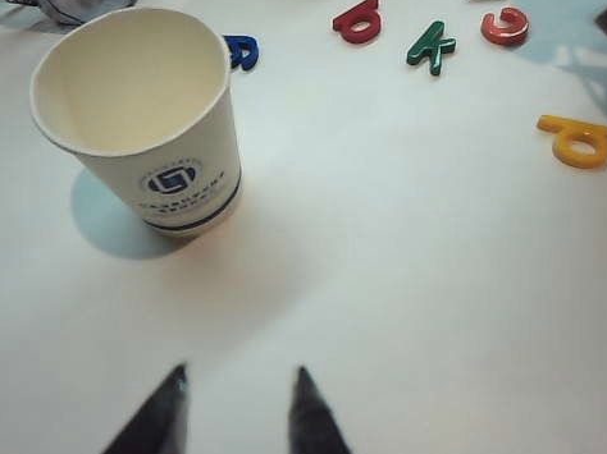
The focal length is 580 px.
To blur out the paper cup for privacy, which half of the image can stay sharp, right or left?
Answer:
right
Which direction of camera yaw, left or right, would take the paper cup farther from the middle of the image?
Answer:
right
